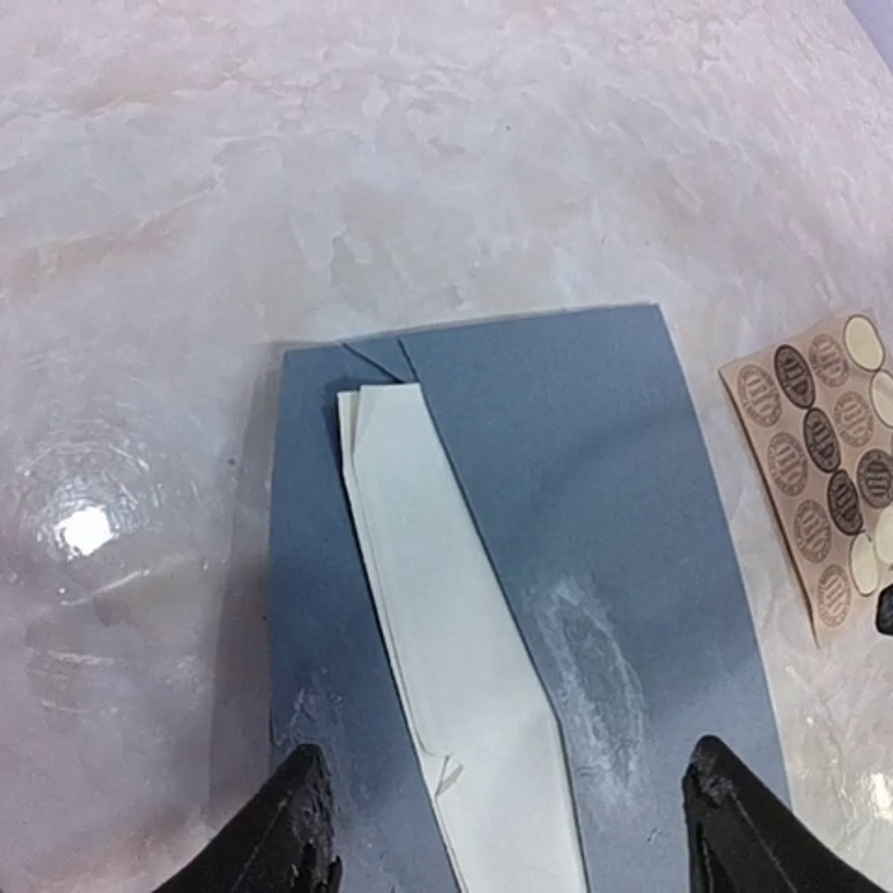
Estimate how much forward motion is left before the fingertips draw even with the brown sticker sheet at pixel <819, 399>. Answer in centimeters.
Something like 17.2 centimeters.

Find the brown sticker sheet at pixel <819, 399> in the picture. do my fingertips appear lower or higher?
In the picture, the fingertips appear lower than the brown sticker sheet at pixel <819, 399>.

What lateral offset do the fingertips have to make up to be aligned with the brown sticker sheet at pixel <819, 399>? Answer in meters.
Something like 0.133 meters to the right.

